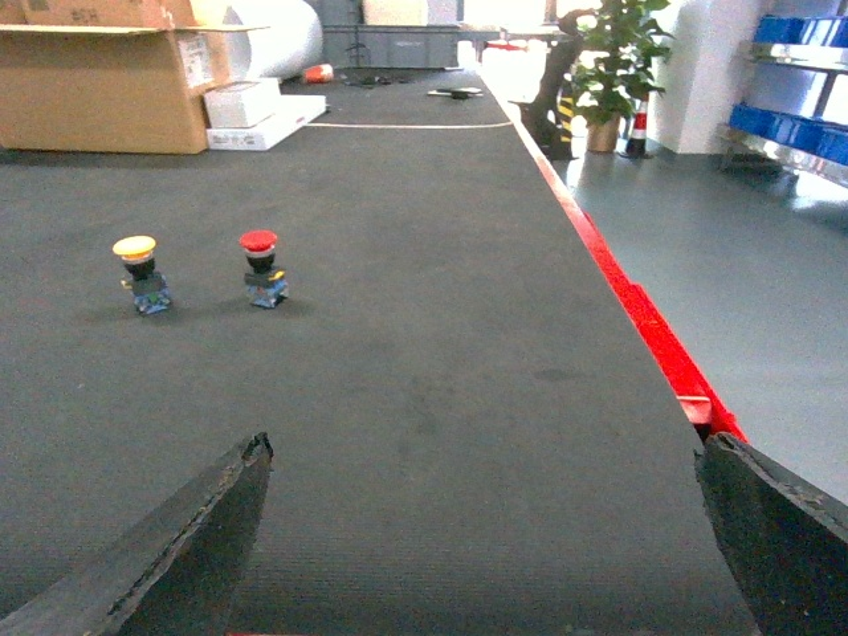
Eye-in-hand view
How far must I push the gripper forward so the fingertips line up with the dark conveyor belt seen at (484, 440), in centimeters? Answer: 23.9 cm
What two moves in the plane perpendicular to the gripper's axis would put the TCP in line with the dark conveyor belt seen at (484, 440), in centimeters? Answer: right 2.8 cm, down 21.2 cm
